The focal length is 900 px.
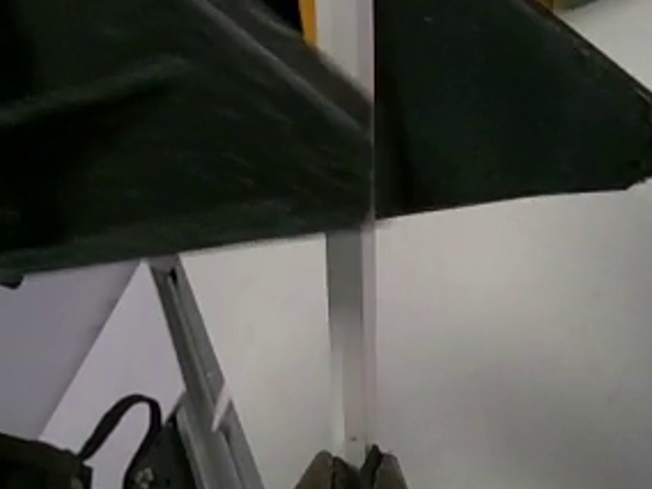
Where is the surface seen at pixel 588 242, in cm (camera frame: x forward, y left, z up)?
(39.8, -11.7, 0.1)

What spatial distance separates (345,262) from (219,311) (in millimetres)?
553

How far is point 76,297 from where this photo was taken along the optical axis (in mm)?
827

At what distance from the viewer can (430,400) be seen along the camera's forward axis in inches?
17.48

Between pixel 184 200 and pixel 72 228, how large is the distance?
2.8cm

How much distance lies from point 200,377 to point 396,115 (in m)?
0.506

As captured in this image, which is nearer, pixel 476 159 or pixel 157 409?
pixel 476 159

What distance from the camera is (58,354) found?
84.8 centimetres

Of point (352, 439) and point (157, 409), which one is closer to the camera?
point (352, 439)

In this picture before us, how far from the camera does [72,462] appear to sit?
21.11 inches

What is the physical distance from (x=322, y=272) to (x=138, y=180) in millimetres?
444

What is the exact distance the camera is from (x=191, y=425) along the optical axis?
640 mm

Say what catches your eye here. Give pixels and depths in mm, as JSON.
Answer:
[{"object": "chopstick", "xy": [352, 313], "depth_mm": 131}]

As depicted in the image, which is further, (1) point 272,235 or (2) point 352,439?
(2) point 352,439

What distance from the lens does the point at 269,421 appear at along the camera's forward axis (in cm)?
56.2

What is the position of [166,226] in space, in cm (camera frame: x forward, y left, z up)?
(12.9, 2.2, 0.2)

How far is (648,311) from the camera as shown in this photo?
35.6 centimetres

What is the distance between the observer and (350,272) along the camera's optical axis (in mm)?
130
